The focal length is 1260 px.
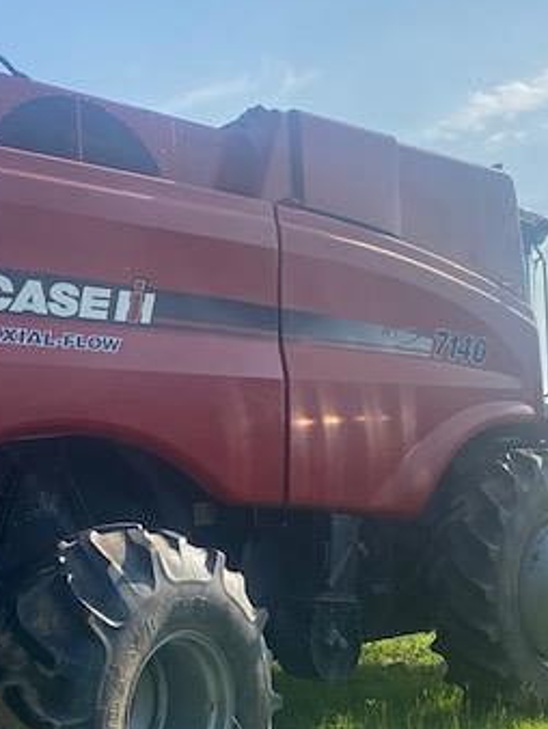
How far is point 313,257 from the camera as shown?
549cm

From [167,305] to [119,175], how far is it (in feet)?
1.66

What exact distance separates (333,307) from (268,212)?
1.72 feet

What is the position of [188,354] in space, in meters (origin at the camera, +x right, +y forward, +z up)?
(-0.32, 4.77, 0.04)

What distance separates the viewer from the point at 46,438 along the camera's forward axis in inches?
179

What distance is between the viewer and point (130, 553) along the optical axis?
4.18 meters

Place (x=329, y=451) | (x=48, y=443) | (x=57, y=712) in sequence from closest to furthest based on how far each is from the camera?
(x=57, y=712) → (x=48, y=443) → (x=329, y=451)

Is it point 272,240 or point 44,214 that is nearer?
point 44,214

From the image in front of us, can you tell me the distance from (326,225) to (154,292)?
1.24 m

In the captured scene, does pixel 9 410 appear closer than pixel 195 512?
Yes

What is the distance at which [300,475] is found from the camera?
17.3ft

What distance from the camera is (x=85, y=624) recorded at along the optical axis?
389 cm

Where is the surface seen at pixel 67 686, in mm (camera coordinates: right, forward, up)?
(-637, 3798, -995)

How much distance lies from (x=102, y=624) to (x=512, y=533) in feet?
9.62

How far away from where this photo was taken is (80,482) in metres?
4.88

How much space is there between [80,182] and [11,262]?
1.59 feet

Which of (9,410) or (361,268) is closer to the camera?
(9,410)

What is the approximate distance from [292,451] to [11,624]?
5.44 ft

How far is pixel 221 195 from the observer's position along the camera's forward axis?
5.14 m

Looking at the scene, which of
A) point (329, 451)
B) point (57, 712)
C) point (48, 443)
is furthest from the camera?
point (329, 451)

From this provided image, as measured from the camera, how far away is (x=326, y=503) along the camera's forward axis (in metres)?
5.46

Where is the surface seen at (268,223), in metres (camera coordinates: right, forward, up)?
(-0.02, 5.29, 0.58)

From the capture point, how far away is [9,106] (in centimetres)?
480
